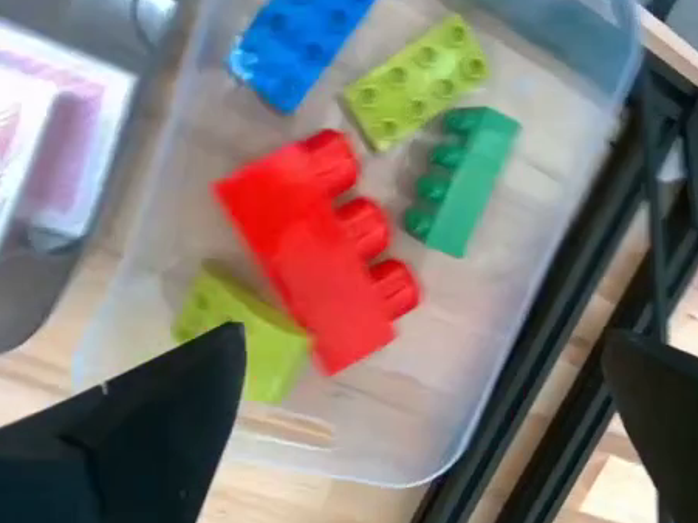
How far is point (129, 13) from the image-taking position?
0.204m

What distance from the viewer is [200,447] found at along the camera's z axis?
8.7 cm

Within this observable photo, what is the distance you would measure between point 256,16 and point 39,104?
8.2cm

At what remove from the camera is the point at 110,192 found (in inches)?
8.74

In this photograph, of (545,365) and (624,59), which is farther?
(545,365)

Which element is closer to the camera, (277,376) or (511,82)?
(277,376)

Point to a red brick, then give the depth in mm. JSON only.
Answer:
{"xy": [321, 266], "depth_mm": 206}

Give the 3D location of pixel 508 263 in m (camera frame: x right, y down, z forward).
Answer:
(0.086, 0.001, 0.264)

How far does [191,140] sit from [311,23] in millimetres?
72

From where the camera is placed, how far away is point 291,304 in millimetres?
207

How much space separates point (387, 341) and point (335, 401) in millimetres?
67

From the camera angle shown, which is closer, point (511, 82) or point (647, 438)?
point (647, 438)

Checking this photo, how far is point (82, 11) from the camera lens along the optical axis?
0.201 m

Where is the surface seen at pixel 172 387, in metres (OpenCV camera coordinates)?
(-0.026, 0.019, 0.077)

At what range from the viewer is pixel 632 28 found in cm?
20.0

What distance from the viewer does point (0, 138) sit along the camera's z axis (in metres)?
0.172

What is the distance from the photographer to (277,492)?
0.274 meters

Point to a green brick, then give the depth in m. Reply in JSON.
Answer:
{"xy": [461, 172], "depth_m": 0.211}

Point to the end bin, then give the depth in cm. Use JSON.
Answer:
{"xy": [567, 212], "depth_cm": 26.5}

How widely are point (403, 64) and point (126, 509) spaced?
19.7 cm
